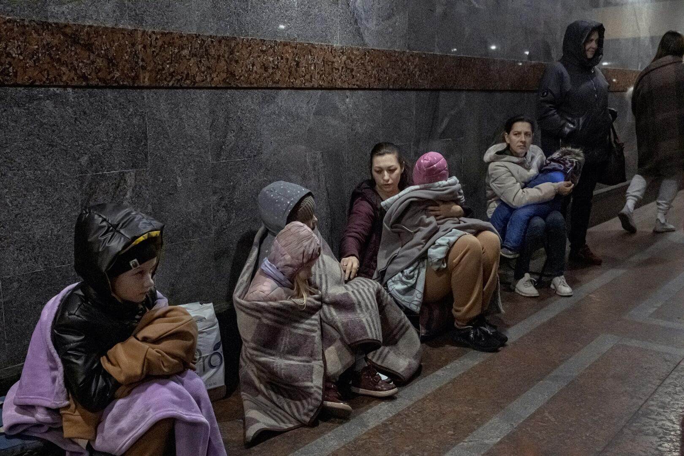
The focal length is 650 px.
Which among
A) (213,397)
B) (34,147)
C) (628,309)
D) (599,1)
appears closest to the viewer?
(34,147)

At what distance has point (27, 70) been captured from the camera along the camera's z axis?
9.37 ft

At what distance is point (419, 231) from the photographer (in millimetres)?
4223

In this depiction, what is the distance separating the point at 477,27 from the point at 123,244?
4607mm

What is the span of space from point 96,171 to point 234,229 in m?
0.95

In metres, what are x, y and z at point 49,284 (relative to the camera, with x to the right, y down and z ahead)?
(-1.38, 0.27, 3.09)

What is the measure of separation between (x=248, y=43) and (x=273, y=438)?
2.20 m

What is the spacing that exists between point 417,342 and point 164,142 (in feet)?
6.01

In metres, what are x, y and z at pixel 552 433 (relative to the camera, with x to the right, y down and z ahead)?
(1.02, 1.00, 3.18)

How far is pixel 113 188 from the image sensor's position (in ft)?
10.8

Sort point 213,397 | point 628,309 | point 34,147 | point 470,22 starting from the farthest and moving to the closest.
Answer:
1. point 470,22
2. point 628,309
3. point 213,397
4. point 34,147

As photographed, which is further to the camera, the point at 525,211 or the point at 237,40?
the point at 525,211

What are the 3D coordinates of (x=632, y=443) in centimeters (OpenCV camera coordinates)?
(136, 101, 307)

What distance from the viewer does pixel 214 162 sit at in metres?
3.77

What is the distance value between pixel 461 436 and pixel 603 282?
3012mm

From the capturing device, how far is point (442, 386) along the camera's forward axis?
3689 mm

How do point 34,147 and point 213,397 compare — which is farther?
point 213,397

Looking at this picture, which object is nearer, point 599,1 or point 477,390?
point 477,390

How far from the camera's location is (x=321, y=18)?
4324 mm

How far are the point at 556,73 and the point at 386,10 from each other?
72.7 inches

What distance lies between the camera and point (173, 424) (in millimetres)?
2352

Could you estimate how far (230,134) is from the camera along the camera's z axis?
3.83 meters

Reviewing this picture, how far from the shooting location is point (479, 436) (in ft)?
10.4
